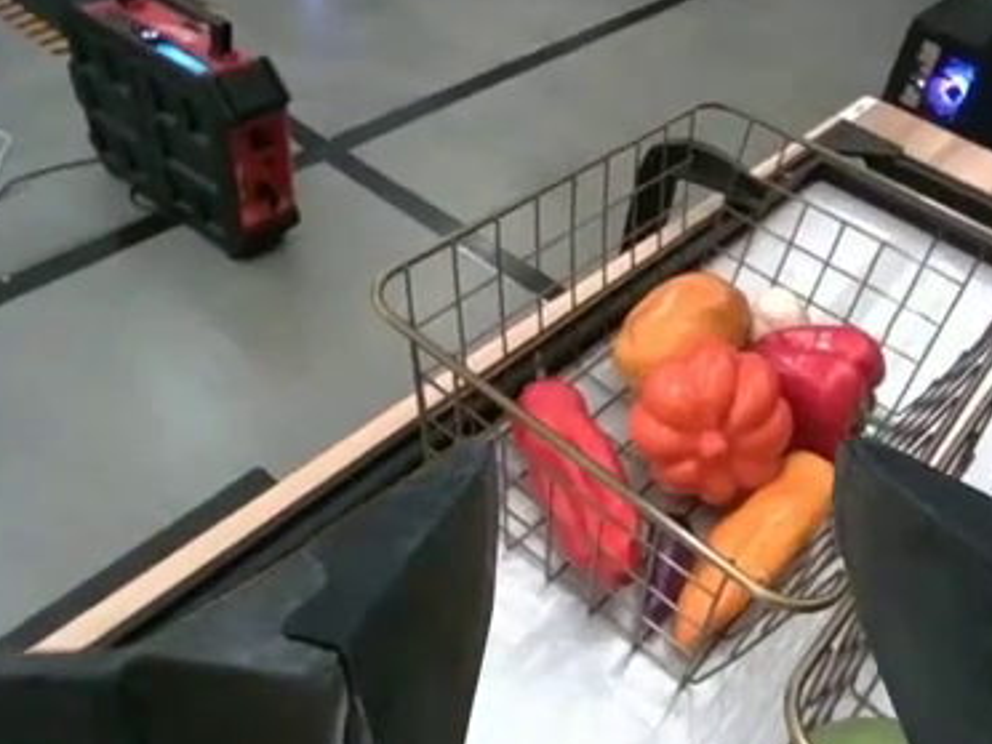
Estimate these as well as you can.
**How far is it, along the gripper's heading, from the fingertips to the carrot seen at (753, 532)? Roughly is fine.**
10 inches.

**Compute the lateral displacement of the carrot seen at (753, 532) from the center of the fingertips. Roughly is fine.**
3 inches to the right.

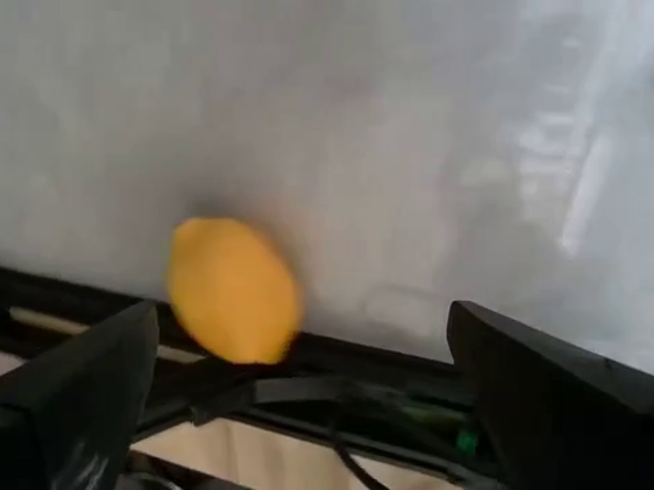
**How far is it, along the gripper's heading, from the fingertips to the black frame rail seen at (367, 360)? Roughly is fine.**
4 inches.

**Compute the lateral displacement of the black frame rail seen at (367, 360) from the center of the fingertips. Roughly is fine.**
2 inches to the right.

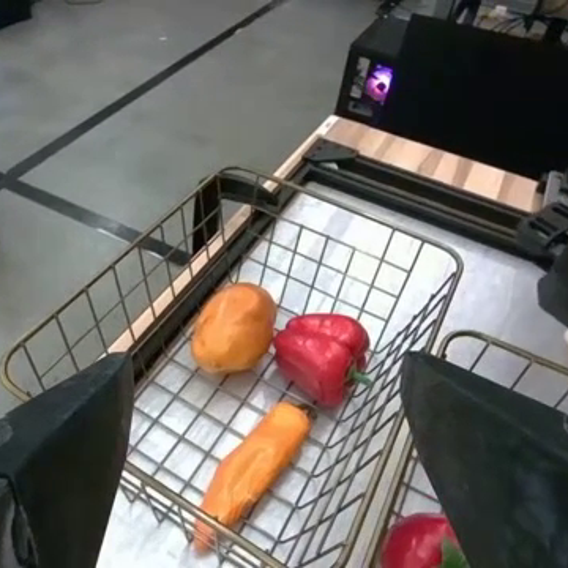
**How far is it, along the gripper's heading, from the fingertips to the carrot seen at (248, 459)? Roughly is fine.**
8 inches.

